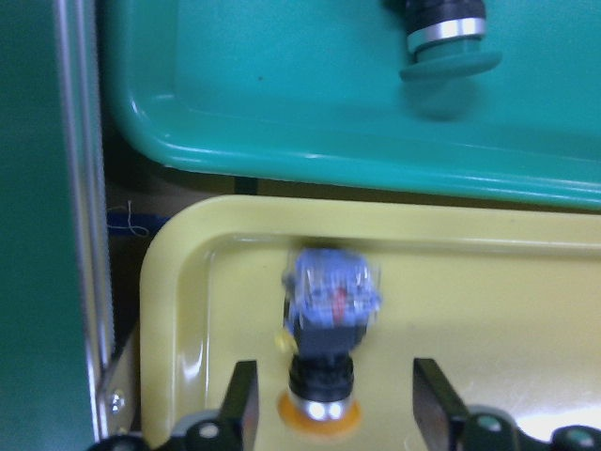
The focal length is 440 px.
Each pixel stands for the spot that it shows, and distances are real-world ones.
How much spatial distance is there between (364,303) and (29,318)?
11.7 cm

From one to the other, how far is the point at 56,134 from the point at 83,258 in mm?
35

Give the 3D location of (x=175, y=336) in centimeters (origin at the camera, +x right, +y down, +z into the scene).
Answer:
(-5.1, 4.5, 17.5)

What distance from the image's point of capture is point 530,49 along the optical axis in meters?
0.194

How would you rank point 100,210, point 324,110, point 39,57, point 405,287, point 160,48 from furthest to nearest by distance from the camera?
point 405,287, point 324,110, point 160,48, point 100,210, point 39,57

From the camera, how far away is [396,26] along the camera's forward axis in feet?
0.607

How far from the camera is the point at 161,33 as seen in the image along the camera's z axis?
16.6 centimetres

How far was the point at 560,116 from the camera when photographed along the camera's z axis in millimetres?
202

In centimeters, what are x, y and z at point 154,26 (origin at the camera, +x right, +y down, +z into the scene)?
(-5.5, -7.4, 16.2)

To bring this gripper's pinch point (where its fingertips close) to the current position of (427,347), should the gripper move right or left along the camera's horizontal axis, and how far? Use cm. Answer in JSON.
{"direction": "right", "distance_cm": 5.2}

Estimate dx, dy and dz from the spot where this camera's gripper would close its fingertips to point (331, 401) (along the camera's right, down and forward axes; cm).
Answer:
(0.1, 1.8, 2.7)

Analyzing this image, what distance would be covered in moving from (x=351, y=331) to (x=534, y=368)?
0.396ft

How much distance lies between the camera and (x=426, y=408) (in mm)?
136

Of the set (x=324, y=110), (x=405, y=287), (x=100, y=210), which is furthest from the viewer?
(x=405, y=287)

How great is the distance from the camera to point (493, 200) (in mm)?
185

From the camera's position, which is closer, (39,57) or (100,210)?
(39,57)

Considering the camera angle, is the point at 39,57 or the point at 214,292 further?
the point at 214,292

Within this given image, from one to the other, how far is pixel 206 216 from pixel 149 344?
0.057m

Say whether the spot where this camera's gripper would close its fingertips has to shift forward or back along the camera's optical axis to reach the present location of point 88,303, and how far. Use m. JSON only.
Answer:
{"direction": "back", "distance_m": 0.033}

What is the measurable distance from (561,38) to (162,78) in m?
0.174

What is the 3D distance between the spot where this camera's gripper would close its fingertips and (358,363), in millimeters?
64

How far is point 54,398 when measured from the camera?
0.429ft

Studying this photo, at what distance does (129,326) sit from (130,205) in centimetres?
5.2

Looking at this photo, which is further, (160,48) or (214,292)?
(214,292)

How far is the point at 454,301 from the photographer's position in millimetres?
218

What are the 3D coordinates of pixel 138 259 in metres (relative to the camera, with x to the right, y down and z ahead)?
(-0.072, 0.015, 0.192)

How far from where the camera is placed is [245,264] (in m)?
0.200
